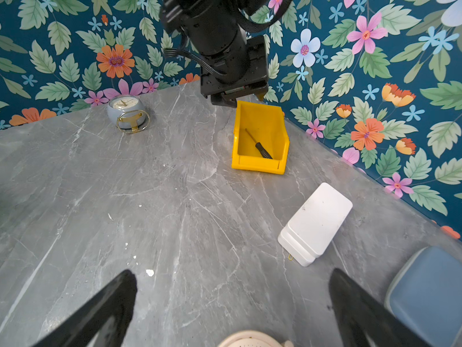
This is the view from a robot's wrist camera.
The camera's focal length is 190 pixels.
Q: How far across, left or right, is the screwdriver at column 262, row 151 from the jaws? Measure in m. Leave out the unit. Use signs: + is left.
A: -0.091
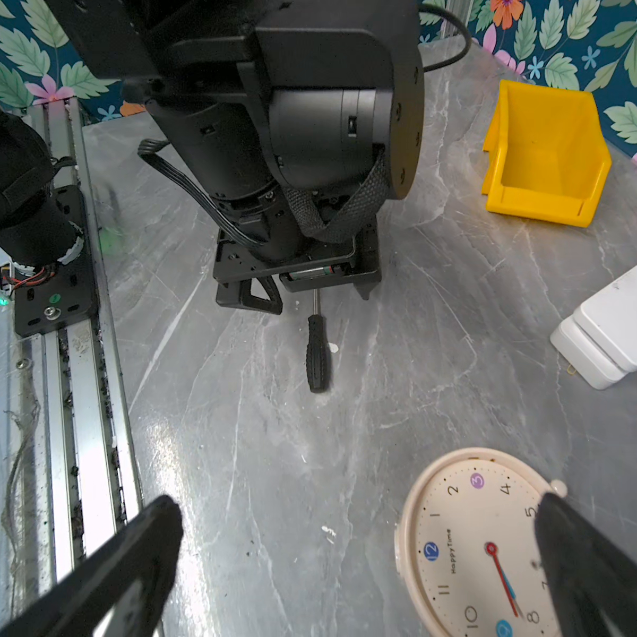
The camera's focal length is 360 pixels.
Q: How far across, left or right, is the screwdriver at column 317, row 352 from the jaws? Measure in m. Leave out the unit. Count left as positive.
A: 0.026
